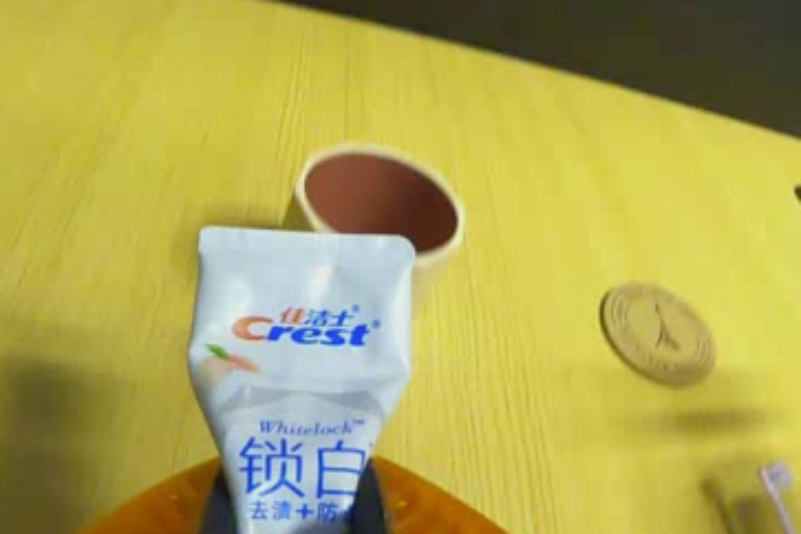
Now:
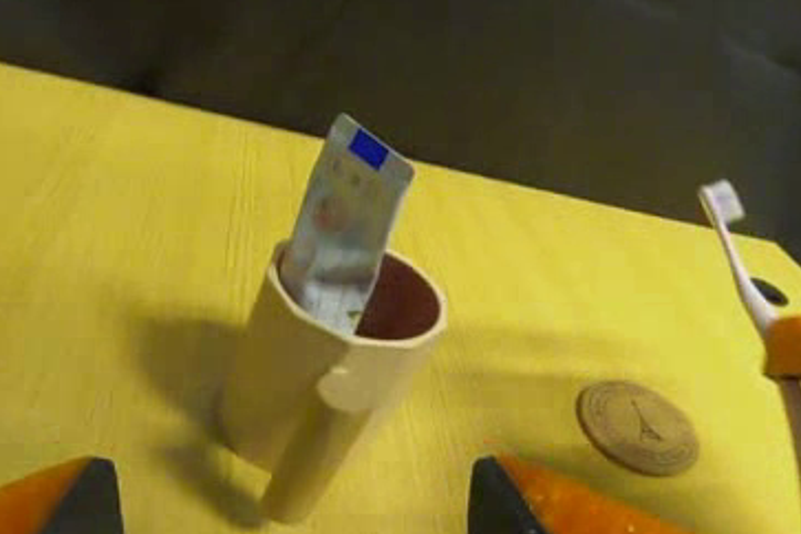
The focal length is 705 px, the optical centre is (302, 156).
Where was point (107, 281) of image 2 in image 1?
[165, 174]
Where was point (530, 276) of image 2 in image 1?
[572, 172]
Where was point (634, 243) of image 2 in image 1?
[683, 140]
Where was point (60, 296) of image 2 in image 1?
[121, 192]
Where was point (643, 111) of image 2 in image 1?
[692, 16]
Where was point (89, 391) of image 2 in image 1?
[144, 279]
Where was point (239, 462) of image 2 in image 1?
hidden
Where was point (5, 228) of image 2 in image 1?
[73, 130]
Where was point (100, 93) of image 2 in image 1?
out of view
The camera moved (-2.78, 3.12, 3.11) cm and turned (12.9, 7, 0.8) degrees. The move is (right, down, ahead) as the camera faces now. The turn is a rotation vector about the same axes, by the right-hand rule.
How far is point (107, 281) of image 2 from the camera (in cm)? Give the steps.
Match in image 1: (165, 174)
Lens distortion: too large to triangulate
Estimated depth ≈ 34.8 cm
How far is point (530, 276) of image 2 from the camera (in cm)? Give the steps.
Match in image 1: (572, 172)
Lens distortion: too large to triangulate
Estimated depth ≈ 47.4 cm
